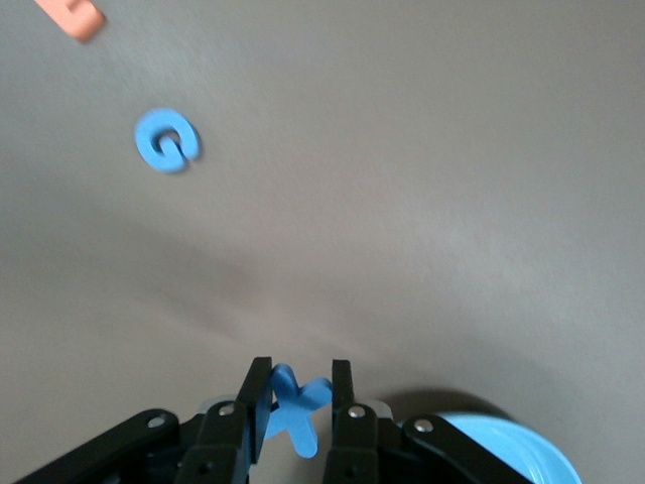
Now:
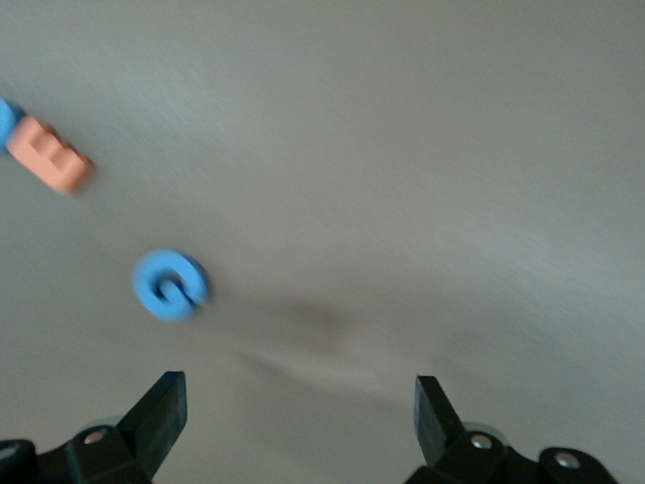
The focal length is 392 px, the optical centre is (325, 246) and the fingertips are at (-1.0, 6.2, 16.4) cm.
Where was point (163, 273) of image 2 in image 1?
[165, 131]
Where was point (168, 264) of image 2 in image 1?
[171, 124]
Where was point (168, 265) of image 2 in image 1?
[171, 125]
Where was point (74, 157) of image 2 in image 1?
[90, 9]
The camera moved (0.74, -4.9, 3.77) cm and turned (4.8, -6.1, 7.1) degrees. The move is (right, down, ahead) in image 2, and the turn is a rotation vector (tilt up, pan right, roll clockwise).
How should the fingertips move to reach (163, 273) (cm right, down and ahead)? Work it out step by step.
Same point in image 1: (165, 131)
Lens distortion: small
Without the rotation = (165, 131) rotated by (-4.8, 6.1, -7.1) degrees = (204, 186)
Parallax in y = 186 − 273 = -87 px
Pixels from centre = 186 − 246 = -60 px
Depth = (focal length × move down − pixels from centre × move ahead) ÷ parallax = (392 × (-4.9) − (-60) × 3.77) ÷ (-87) = (-1920.8 − (-226.2)) ÷ (-87) = -1694.6 ÷ (-87) = 19.5 cm
Right of the camera = (x − centre x) × depth ÷ focal length = (163 − 325) × 19.5 ÷ 392 = -8.1 cm
Down from the camera = (y − centre y) × depth ÷ focal length = (273 − 246) × 19.5 ÷ 392 = 1.3 cm
Offset = (right, down, depth) − fingertips = (-8.1, 1.3, 19.5) − (-1.0, 6.2, 16.4) = (-7.1, -4.9, 3.1) cm
If I closed now, would that point be between the fingertips? no
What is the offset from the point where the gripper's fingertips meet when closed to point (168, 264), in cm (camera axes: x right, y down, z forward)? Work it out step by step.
Same point in image 1: (171, 124)
Lens distortion: small
Without the rotation = (171, 124) rotated by (-4.8, 6.1, -7.1) degrees = (209, 179)
Parallax in y = 179 − 264 = -85 px
Pixels from centre = 179 − 246 = -67 px
Depth = (focal length × move down − pixels from centre × move ahead) ÷ parallax = (392 × (-4.9) − (-67) × 3.77) ÷ (-85) = (-1920.8 − (-252.59)) ÷ (-85) = -1668.21 ÷ (-85) = 19.6 cm
Right of the camera = (x − centre x) × depth ÷ focal length = (168 − 325) × 19.6 ÷ 392 = -7.9 cm
Down from the camera = (y − centre y) × depth ÷ focal length = (264 − 246) × 19.6 ÷ 392 = 0.9 cm
Offset = (right, down, depth) − fingertips = (-7.9, 0.9, 19.6) − (-1.0, 6.2, 16.4) = (-6.9, -5.3, 3.2) cm
If I closed now, would that point be between the fingertips? no
